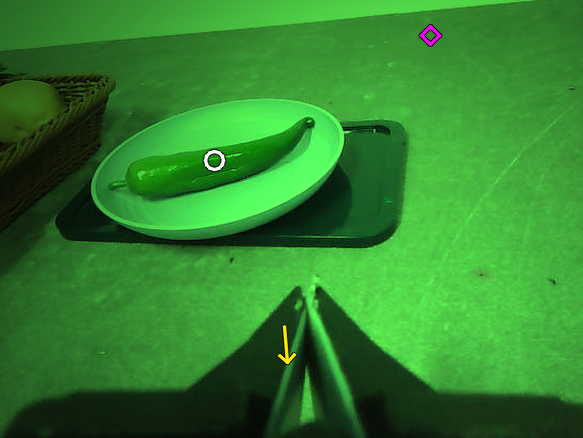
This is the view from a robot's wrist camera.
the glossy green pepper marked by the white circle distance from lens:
37.4 centimeters
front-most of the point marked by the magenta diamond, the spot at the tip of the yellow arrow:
The spot at the tip of the yellow arrow
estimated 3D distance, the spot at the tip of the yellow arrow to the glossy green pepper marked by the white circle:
29.9 centimeters
